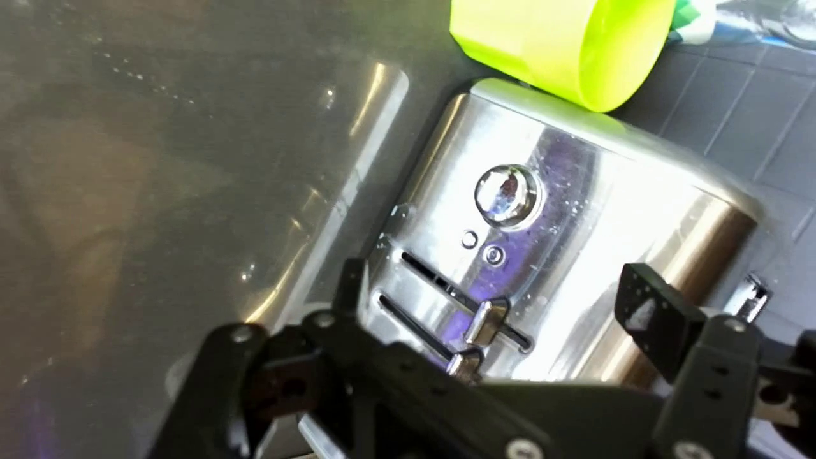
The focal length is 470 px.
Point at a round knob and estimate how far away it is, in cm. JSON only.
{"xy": [507, 196], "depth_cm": 26.1}
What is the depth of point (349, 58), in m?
0.288
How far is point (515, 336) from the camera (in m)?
0.262
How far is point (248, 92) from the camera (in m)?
0.261
